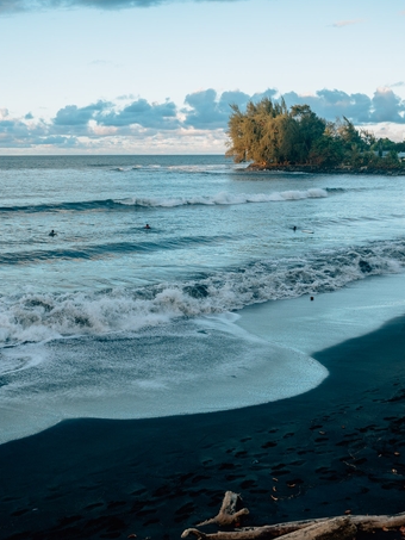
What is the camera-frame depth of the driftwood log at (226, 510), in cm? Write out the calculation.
Opposite edges: (231, 490), (199, 526)
True size across the line of sight ≈ 35.3 cm
Size in pixels = sqrt((231 - 199)^2 + (526 - 490)^2) = 48 px
Focal length ≈ 560 px
Depth = focal length * true size / size in pixels = 560 * 35.3 / 48 = 411.8 cm
